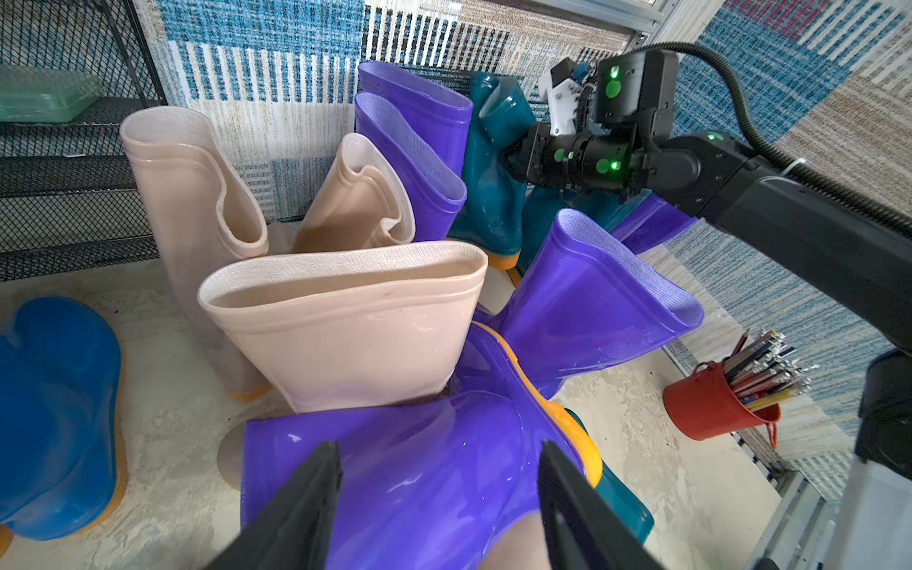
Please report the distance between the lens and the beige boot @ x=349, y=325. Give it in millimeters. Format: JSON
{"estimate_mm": 196}
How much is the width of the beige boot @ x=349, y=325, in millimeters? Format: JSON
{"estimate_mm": 147}
